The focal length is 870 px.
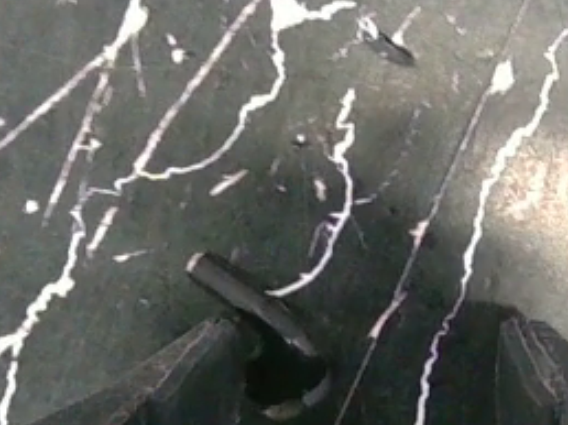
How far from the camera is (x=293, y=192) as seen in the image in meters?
0.156

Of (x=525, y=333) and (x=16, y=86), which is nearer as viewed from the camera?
(x=525, y=333)

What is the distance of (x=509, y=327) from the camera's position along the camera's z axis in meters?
0.137

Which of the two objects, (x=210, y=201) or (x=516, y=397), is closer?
(x=516, y=397)

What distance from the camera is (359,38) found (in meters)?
0.153

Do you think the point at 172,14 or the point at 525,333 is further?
the point at 172,14

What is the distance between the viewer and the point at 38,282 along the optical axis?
163mm

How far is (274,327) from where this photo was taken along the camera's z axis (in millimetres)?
158

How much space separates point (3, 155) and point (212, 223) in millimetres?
39

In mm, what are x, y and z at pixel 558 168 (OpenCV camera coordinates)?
(48, -8, 149)

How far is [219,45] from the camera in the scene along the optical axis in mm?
157

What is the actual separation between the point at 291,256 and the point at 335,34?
40 mm

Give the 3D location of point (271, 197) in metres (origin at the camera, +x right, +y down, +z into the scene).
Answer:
(-0.002, -0.003, 0.157)

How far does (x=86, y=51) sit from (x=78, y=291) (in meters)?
0.043

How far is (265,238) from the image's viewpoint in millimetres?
157

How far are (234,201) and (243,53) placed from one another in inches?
1.03

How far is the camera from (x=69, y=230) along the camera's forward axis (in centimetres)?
16.2
